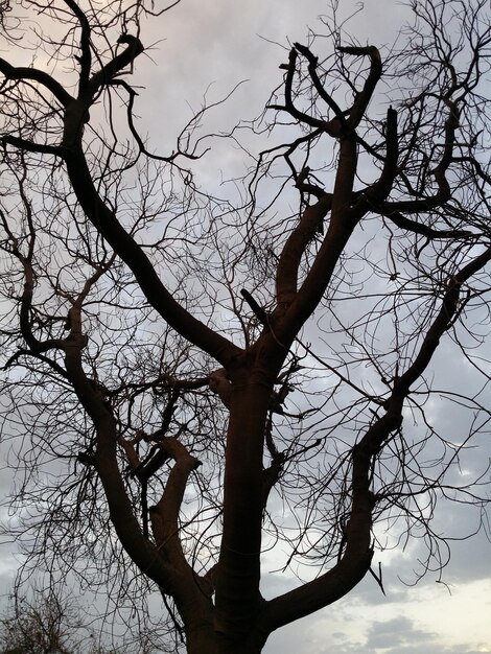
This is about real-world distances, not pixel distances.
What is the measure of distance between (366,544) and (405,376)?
987 mm

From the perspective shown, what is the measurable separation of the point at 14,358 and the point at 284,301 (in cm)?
235

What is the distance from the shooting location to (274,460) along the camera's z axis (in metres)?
4.76

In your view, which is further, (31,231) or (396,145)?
(31,231)

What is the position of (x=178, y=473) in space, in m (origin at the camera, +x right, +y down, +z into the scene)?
(-0.50, 1.09, 5.30)

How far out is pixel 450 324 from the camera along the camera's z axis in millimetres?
3361

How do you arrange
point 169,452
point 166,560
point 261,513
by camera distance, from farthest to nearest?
point 169,452, point 166,560, point 261,513

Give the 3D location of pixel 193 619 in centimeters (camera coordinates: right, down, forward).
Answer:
(-31, 174, 424)

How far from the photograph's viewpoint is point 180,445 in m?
5.61

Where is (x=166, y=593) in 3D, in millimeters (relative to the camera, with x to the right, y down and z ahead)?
(-503, 1702, 4551)

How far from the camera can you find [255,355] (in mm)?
4363

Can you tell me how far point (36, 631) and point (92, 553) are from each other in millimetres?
9305

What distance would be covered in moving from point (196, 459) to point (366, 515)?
1.70 m

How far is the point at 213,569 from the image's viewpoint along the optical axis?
16.0 ft

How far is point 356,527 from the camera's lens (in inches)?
163

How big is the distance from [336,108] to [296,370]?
70.6 inches

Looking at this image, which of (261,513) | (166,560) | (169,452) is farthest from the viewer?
(169,452)

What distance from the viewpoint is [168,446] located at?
18.4ft

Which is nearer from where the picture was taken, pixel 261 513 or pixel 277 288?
pixel 261 513

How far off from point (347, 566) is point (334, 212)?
7.02 ft

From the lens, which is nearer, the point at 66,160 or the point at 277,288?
the point at 66,160

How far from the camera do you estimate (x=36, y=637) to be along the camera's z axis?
1377 cm

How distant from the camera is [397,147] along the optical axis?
4.02 meters
